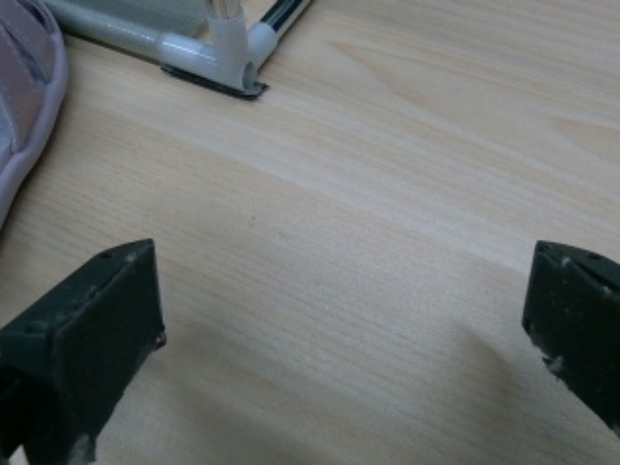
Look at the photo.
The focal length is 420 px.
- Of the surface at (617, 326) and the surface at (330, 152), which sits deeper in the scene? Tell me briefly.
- The surface at (330, 152).
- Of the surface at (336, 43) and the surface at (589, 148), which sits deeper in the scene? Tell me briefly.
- The surface at (336, 43).
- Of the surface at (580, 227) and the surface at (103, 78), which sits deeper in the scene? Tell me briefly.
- The surface at (103, 78).
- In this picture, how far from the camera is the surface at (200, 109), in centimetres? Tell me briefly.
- Roughly 14.7 cm from the viewpoint.
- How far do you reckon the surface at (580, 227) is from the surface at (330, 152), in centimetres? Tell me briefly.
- Best guess: 8.1 cm.
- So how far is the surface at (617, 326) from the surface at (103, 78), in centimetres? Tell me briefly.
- Roughly 16.8 cm in a straight line.
